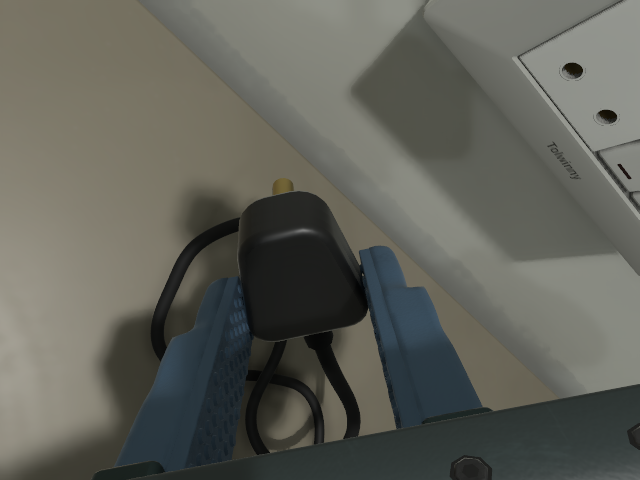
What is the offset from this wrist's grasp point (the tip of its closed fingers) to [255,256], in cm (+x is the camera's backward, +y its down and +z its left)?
(2.8, -1.2, 1.2)

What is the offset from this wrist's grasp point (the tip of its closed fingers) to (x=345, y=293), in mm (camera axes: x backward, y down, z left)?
(16, 0, -12)

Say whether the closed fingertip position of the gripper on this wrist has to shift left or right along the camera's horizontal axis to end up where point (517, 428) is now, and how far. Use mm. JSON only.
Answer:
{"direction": "right", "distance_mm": 30}

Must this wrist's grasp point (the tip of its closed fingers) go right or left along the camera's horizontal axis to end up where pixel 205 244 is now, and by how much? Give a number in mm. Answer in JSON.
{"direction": "left", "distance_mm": 45}

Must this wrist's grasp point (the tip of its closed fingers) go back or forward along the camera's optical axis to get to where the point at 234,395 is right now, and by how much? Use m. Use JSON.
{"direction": "back", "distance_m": 0.033}

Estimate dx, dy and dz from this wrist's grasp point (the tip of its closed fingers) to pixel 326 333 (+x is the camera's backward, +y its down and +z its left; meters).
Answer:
(-0.004, 0.015, -0.007)

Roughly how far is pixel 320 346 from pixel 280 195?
0.183ft

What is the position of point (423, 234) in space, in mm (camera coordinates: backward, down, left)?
(-342, -4, -76)

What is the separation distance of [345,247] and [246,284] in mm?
31

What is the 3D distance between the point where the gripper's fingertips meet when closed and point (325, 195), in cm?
16.5

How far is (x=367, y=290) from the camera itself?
0.437 ft

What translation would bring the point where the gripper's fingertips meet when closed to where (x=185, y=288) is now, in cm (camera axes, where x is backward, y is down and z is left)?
(-10.9, 1.1, 7.0)

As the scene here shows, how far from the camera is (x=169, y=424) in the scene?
0.299 ft

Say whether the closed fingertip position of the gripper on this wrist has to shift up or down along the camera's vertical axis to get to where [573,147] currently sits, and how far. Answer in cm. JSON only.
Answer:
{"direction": "up", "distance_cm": 4.8}

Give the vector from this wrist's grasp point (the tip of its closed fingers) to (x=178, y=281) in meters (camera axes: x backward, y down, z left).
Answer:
(-0.057, 0.003, 0.058)

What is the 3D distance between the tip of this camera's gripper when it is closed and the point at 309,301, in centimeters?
1.5

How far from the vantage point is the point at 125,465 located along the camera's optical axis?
8.0 centimetres

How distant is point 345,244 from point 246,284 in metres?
0.032

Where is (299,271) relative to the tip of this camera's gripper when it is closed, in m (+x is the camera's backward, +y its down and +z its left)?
(0.023, -0.007, 0.001)

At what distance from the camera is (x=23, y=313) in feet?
0.736
